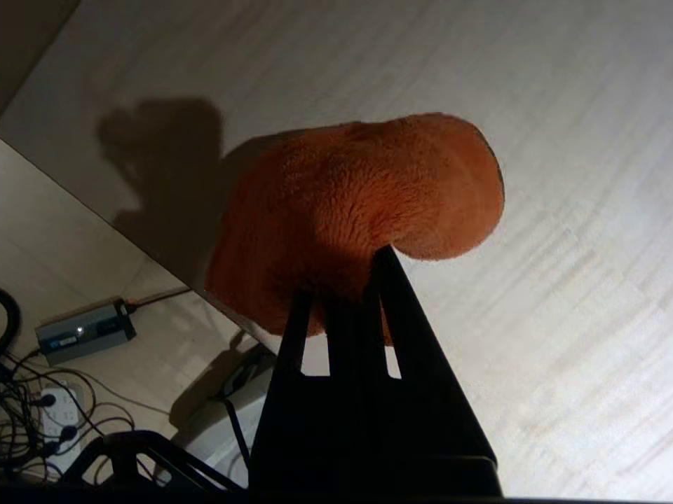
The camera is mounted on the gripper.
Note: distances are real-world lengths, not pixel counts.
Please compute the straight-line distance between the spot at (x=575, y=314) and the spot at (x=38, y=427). A straight line from the spot at (x=575, y=314) to the spot at (x=38, y=427) would be 1297 mm long.
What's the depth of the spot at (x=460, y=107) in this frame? The spot at (x=460, y=107) appears at a camera distance of 312 mm.
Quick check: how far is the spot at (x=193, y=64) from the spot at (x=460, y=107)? The spot at (x=460, y=107) lies at a distance from the spot at (x=193, y=64) of about 180 mm.
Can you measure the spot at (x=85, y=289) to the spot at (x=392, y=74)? The spot at (x=85, y=289) and the spot at (x=392, y=74) are 1048 mm apart.
